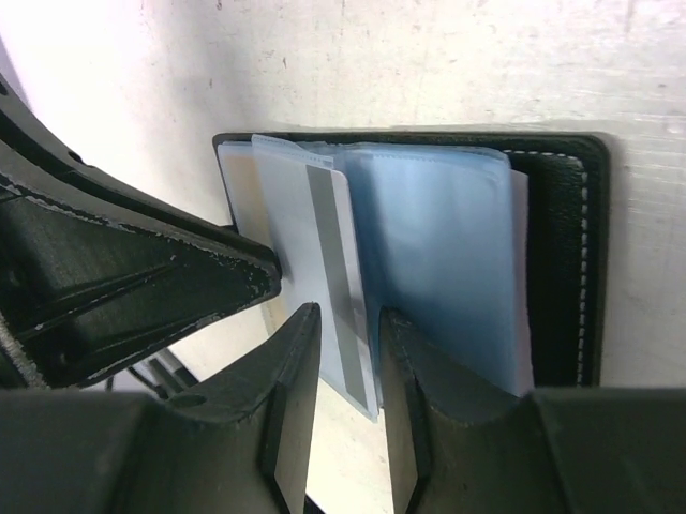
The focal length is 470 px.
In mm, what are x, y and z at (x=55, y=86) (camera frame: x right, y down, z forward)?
(-241, -143, 394)

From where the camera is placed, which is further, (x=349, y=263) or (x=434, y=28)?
(x=349, y=263)

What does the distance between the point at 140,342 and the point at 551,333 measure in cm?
13.0

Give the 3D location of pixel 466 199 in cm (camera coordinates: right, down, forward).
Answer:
(2.7, -1.2, 9.9)

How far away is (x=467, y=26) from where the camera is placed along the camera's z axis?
0.307 ft

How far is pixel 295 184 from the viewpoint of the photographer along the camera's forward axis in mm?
146

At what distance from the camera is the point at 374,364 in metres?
0.15

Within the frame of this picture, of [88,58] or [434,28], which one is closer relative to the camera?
[434,28]

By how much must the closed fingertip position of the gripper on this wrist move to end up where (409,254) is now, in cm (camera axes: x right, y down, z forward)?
(1.6, -1.9, -2.7)

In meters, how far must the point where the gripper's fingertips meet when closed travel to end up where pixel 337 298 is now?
0.007

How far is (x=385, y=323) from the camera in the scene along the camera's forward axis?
0.13 metres

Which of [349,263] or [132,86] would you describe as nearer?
[349,263]

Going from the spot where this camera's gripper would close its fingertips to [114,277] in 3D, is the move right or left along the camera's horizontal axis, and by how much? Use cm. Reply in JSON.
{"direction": "left", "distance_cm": 7.7}

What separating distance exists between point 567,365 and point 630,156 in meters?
0.05

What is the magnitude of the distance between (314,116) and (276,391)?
9.3 cm

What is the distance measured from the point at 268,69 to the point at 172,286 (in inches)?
3.13

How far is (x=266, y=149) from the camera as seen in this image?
6.05 inches

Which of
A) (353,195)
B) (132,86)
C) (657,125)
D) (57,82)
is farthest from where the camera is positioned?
(57,82)

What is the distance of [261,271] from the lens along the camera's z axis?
0.17m

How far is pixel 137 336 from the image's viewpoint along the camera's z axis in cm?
16.2

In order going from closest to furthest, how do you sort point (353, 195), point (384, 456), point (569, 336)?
point (569, 336) → point (353, 195) → point (384, 456)

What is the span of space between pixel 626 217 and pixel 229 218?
0.18 metres

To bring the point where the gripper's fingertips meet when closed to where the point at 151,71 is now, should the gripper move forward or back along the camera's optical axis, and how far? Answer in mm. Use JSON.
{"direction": "forward", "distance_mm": 78}

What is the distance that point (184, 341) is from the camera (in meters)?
0.41

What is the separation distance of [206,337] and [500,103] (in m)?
0.30

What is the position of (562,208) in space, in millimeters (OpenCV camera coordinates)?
(43, -10, 89)

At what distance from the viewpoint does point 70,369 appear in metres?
0.15
